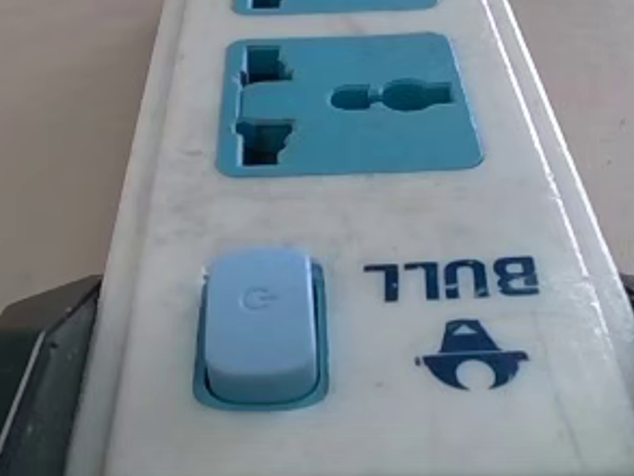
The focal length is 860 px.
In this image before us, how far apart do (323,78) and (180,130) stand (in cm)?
2.1

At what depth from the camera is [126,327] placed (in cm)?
8.7

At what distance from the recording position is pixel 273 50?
0.126 meters

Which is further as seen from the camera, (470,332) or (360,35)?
(360,35)

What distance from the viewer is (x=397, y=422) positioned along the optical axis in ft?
0.255

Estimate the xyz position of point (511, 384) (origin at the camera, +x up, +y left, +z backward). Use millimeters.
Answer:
(-14, -18, -80)

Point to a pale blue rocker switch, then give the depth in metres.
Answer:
[265,325], 0.083 metres

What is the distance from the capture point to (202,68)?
0.124 m

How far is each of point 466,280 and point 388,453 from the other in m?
0.022

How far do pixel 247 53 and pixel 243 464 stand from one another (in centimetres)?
6.9

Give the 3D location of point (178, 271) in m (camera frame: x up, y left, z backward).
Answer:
(-0.004, 0.015, -0.092)

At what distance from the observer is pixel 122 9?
0.212 meters

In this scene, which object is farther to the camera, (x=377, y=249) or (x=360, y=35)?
(x=360, y=35)

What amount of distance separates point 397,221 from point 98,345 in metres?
0.035

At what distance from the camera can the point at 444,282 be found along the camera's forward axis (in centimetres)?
9.0

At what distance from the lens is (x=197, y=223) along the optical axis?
0.098m

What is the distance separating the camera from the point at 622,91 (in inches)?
7.05
